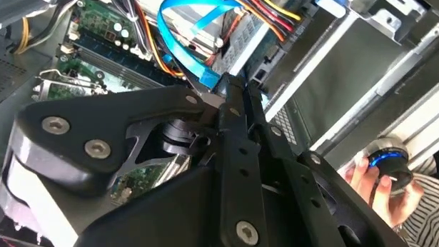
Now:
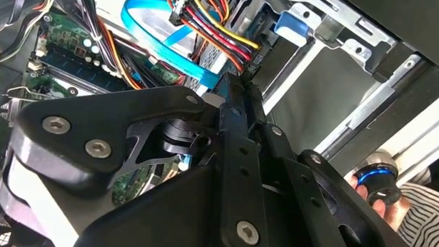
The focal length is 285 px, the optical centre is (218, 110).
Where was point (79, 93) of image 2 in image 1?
[106, 77]
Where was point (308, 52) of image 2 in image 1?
[341, 24]
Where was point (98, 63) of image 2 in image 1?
[126, 47]
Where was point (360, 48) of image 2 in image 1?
[390, 19]
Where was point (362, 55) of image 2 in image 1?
[393, 25]
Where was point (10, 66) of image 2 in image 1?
[41, 50]
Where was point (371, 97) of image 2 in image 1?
[397, 66]
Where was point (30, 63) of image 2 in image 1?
[62, 47]
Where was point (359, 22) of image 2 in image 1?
out of view
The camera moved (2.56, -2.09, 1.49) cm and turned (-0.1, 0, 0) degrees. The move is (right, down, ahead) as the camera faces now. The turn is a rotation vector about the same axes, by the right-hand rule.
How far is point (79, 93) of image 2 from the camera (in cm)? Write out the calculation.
In image 1: (106, 77)
Lens distortion: small
With the camera's turn undone = (106, 77) rotated by (0.1, 0, 0) degrees = (106, 76)
Disparity in x = 106 - 79 = 27 px
Pixels from centre = 106 - 218 = -112 px
Depth = (focal length · move right - pixels from centre · move ahead) / disparity = (285 · 2.56 - (-112) · 1.49) / 27 = (729.6 - (-166.88)) / 27 = 896.48 / 27 = 33.2 cm
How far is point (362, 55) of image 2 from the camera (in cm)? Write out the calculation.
In image 1: (393, 25)
Lens distortion: small
With the camera's turn undone = (393, 25) rotated by (0.1, 0, 0) degrees = (393, 24)
Disparity in x = 393 - 362 = 31 px
Pixels from centre = 393 - 218 = 175 px
Depth = (focal length · move right - pixels from centre · move ahead) / disparity = (285 · 2.56 - 175 · 1.49) / 31 = (729.6 - 260.75) / 31 = 468.85 / 31 = 15.1 cm
